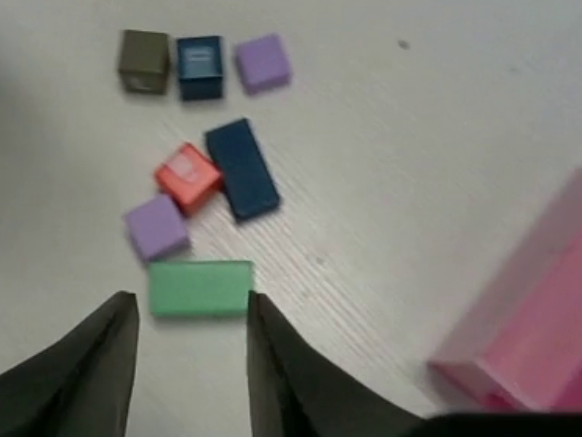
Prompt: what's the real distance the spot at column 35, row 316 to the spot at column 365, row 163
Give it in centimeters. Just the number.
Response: 22.7

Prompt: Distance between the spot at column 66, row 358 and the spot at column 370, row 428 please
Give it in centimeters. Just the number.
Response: 5.2

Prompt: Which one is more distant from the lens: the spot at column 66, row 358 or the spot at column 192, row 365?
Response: spot at column 192, row 365

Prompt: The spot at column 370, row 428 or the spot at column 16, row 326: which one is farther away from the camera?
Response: spot at column 16, row 326

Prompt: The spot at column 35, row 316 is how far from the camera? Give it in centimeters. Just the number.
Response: 35.5

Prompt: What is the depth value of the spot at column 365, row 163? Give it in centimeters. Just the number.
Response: 39.9

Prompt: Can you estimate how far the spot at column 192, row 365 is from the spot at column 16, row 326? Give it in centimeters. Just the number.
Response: 11.0

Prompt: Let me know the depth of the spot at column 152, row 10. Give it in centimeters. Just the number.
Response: 41.1

